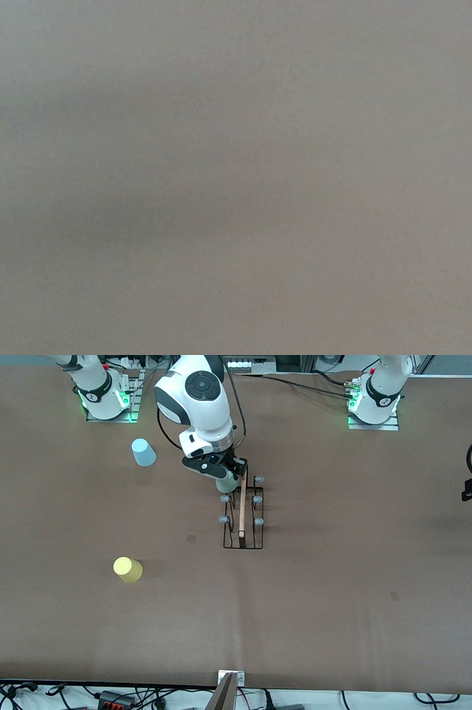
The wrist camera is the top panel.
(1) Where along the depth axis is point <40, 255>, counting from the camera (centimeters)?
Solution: Close to 62.3 centimeters.
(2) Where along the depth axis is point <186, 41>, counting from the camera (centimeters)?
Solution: Around 54.9 centimeters.
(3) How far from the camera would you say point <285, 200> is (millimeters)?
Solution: Roughly 577 millimeters.
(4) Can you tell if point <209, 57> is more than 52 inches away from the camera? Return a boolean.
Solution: False
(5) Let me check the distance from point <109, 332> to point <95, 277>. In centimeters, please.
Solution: Around 5.2 centimeters.
